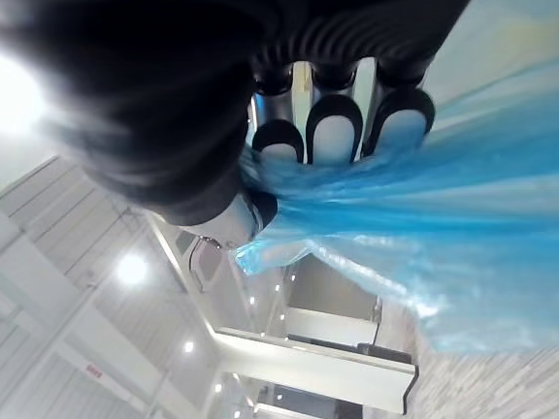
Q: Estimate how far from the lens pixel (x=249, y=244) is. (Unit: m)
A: 0.146
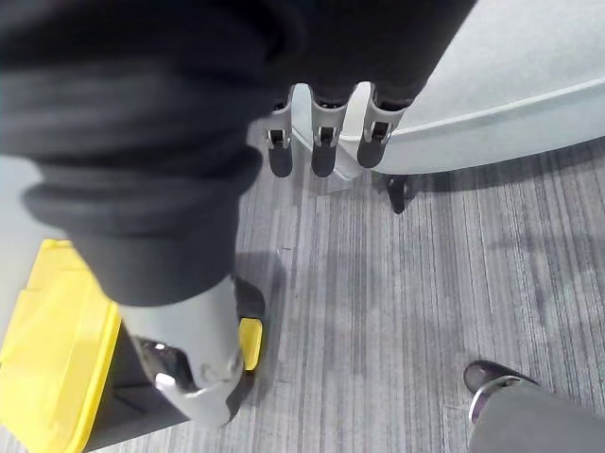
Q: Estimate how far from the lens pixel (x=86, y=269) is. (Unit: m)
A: 0.445
